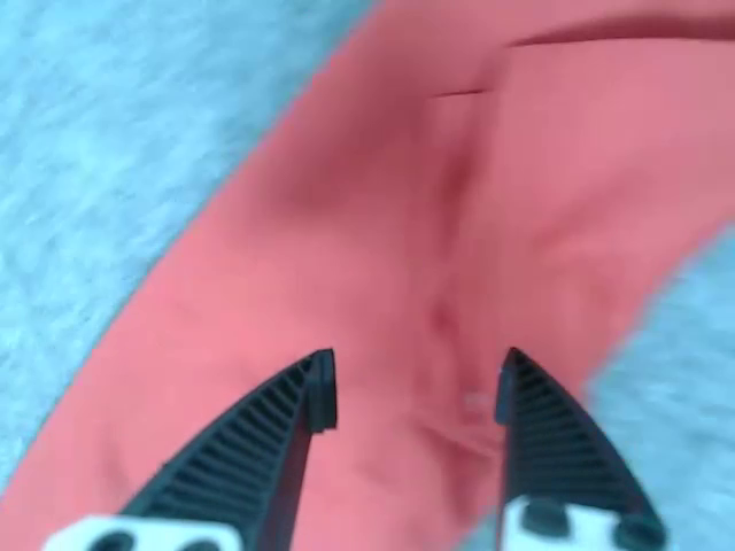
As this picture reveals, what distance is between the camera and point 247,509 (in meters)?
0.08

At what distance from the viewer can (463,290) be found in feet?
0.57

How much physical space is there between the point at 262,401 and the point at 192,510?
0.103 feet

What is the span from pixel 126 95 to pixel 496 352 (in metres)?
0.15

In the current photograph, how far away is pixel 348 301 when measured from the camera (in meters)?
0.18

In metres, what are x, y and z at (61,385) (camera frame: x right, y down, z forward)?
(-0.116, 0.042, 0.199)

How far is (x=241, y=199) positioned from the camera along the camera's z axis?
0.18 metres

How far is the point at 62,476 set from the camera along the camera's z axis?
0.20 meters

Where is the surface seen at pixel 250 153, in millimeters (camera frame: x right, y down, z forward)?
(-39, -42, 178)

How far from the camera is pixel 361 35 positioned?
0.17 metres

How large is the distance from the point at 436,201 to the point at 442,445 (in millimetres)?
85

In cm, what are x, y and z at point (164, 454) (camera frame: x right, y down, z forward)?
(-7.6, 6.8, 19.8)

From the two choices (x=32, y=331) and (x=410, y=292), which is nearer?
(x=410, y=292)

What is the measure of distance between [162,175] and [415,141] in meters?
0.09

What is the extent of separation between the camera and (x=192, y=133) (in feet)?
0.59

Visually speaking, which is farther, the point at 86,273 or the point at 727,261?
the point at 86,273

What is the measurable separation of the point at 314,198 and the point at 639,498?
129mm

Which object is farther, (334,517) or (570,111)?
(334,517)

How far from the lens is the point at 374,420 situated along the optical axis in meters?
0.18

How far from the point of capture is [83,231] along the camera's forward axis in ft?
0.62

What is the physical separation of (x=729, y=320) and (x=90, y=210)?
0.22m
